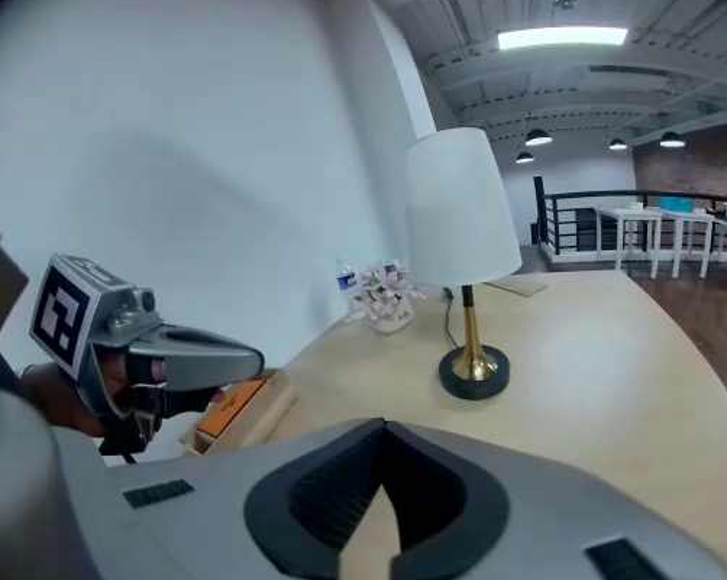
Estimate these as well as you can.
Q1. How much farther from the camera is point (543,158) than point (400,113)? Use millimeters.
A1. 2711 mm

Q2. Would you say point (270,343) sits under 1000 mm away from the camera?
A2. yep

Q3. Locate any box and estimate the distance from the camera (millimeters).
A3. (245,408), 334 mm

